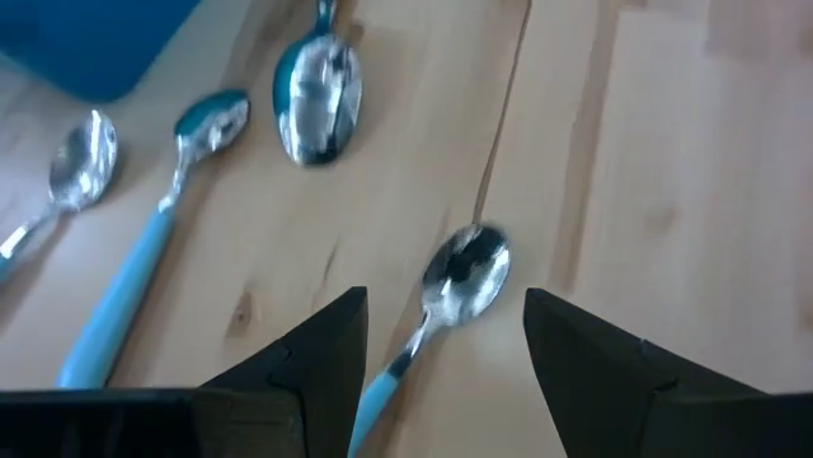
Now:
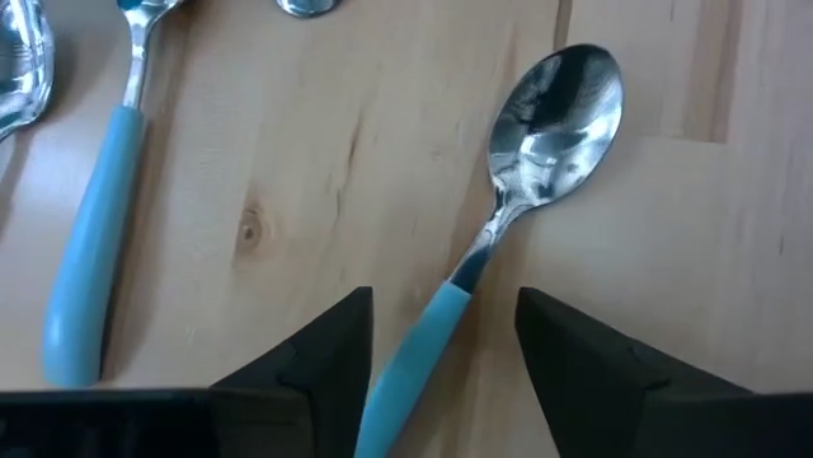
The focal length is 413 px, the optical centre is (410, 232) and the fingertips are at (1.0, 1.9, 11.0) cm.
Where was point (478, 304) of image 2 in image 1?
[404, 390]
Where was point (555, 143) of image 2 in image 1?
[465, 285]
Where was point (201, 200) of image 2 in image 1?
[207, 286]
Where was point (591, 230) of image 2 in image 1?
[483, 347]
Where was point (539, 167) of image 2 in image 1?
[453, 300]
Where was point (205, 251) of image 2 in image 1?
[203, 325]
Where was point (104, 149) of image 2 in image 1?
[139, 240]
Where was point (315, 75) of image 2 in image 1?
[308, 208]
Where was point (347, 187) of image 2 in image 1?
[322, 290]
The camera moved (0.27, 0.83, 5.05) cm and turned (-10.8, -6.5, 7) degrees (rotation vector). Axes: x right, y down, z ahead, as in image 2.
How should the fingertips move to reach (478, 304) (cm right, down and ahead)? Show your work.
Same point in image 1: (404, 390)
Lens distortion: small
Corrected for the turn = (404, 390) rotated by (10.8, 6.5, -7) degrees = (464, 303)
Disparity in x = 464 − 478 = -14 px
Pixels from centre = 464 − 410 = 54 px
Depth = (focal length × move right − pixels from centre × move ahead) / disparity = (413 × 0.27 − 54 × 5.05) / (-14) = (111.51 − 272.7) / (-14) = -161.19 / (-14) = 11.5 cm
Right of the camera = (x − centre x) × depth / focal length = (478 − 410) × 11.5 / 413 = 1.9 cm
Down from the camera = (y − centre y) × depth / focal length = (304 − 232) × 11.5 / 413 = 2.0 cm
From the fingertips = (right, down, depth) − fingertips = (1.9, 2.0, 11.5) − (1.0, 1.9, 11.0) = (0.9, 0.1, 0.5) cm
Between the fingers? yes
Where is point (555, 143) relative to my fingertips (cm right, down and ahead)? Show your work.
Same point in image 1: (465, 285)
Lens distortion: small
Corrected for the turn = (465, 285) rotated by (10.8, 6.5, -7) degrees = (515, 197)
Disparity in y = 197 − 143 = 54 px
Pixels from centre = 197 − 232 = -35 px
Depth = (focal length × move down − pixels from centre × move ahead) / disparity = (413 × 0.83 − (-35) × 5.05) / 54 = (342.79 − (-176.75)) / 54 = 519.54 / 54 = 9.6 cm
Right of the camera = (x − centre x) × depth / focal length = (555 − 410) × 9.6 / 413 = 3.4 cm
Down from the camera = (y − centre y) × depth / focal length = (143 − 232) × 9.6 / 413 = -2.1 cm
From the fingertips = (right, down, depth) − fingertips = (3.4, -2.1, 9.6) − (1.0, 1.9, 11.0) = (2.4, -4.0, -1.4) cm
Between the fingers? no
